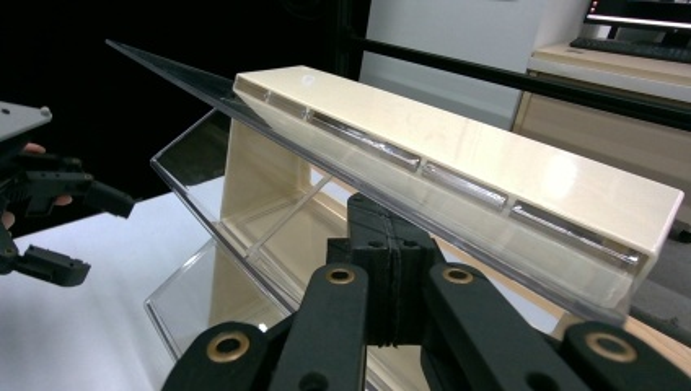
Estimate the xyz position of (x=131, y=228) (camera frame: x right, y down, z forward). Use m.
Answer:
(-0.303, 0.048, 0.499)

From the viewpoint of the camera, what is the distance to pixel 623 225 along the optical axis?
0.403 feet

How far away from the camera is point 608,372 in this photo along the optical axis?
4.9 centimetres

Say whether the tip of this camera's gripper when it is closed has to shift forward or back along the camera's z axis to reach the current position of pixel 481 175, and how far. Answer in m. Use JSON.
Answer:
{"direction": "forward", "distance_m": 0.035}

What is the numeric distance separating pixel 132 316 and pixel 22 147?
0.652 ft

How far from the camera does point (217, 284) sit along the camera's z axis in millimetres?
341

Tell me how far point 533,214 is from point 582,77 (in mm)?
1242

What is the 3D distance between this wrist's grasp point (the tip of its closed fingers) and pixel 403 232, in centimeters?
2.1

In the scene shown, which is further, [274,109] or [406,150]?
[274,109]

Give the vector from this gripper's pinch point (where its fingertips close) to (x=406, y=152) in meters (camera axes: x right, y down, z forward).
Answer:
(0.021, -0.027, 0.060)

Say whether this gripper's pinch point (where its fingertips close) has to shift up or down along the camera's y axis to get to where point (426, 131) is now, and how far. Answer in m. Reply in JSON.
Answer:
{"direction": "up", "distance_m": 0.041}

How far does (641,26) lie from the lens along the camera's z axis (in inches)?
49.79

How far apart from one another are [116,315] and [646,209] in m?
0.451

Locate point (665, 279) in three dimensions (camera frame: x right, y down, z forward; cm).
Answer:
(118.6, 31.2, 130.1)

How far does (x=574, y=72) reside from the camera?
110.6 centimetres

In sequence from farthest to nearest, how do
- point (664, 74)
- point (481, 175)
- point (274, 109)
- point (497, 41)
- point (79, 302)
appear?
1. point (497, 41)
2. point (664, 74)
3. point (79, 302)
4. point (274, 109)
5. point (481, 175)

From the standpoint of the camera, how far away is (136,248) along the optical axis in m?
0.466

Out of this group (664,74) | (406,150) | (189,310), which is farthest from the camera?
(664,74)

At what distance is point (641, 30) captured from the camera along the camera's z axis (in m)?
1.270

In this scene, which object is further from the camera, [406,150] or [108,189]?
[108,189]

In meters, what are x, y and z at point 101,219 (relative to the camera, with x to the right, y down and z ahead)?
(-0.356, 0.035, 0.515)

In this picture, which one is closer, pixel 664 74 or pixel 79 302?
pixel 79 302

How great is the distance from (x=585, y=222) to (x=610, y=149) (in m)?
1.330

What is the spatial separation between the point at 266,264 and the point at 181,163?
11.4 centimetres

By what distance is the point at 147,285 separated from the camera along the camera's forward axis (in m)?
0.412

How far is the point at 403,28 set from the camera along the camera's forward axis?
4.803 ft

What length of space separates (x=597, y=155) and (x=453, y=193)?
1329mm
